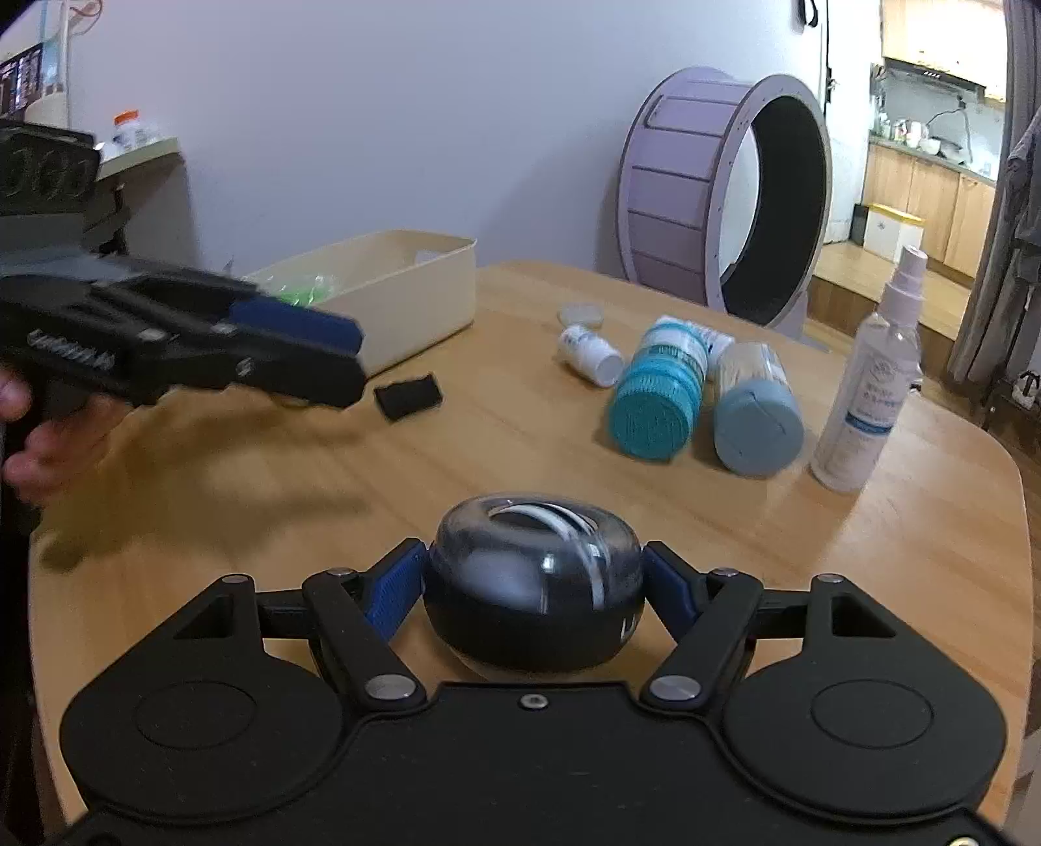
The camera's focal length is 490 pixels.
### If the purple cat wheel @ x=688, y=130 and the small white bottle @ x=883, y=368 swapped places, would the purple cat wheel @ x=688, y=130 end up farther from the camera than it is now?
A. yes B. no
B

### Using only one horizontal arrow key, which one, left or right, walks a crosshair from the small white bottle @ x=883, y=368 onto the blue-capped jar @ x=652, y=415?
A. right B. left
B

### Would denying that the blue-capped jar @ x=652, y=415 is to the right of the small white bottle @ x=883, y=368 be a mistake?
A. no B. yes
A

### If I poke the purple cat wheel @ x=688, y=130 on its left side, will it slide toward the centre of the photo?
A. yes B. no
B

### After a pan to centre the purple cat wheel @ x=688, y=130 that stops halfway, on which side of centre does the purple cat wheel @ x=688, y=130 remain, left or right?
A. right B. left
A

